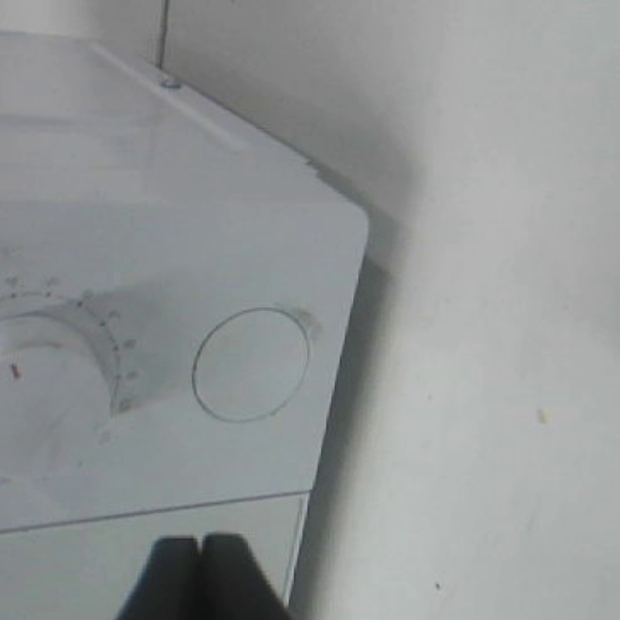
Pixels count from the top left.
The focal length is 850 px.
Operator: Is the round button small enough across to fit a 5 centimeters opening? True or false?
Robot: true
